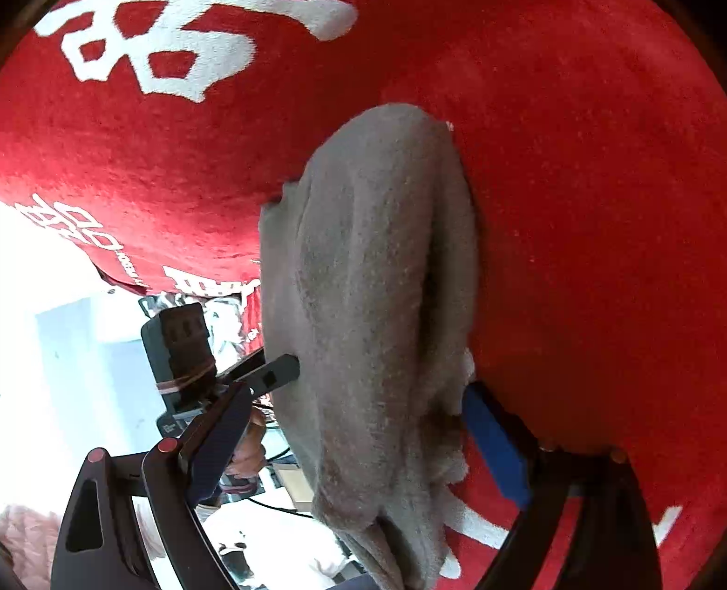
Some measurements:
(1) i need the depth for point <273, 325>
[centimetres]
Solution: 22.3
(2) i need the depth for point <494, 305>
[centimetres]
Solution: 10.6
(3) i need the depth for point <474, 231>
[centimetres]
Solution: 10.7
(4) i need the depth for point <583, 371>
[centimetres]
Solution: 7.4
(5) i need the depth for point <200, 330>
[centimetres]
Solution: 25.3
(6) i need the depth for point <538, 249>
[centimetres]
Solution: 8.6
